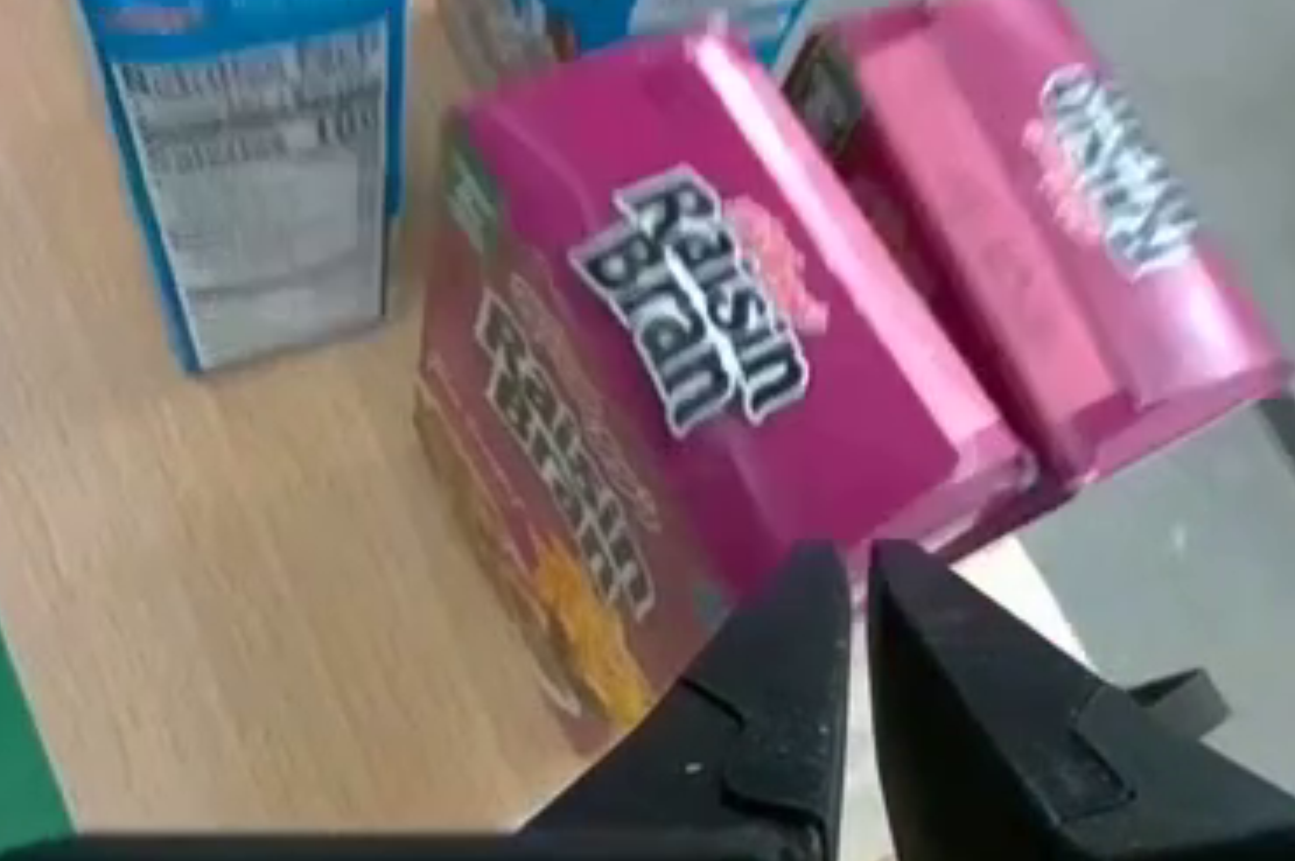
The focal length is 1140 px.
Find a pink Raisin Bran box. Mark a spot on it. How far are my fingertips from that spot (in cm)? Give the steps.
Where the fingertips would meet: at (879, 598), depth: about 10.9 cm
Pink Raisin Bran box: at (974, 120), depth: about 15.1 cm
Forward = object depth - fingertip depth = 15.1 - 10.9 = 4.2 cm
Right of the fingertips: about 1.7 cm
Down from the fingertips: about -5.6 cm
Total distance = sqrt(forward^2 + right^2 + down^2) = sqrt(4.2^2 + 1.7^2 + (-5.6)^2) = 7.2 cm
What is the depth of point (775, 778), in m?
0.063
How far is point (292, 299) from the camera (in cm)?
21.1
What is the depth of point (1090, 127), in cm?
15.3
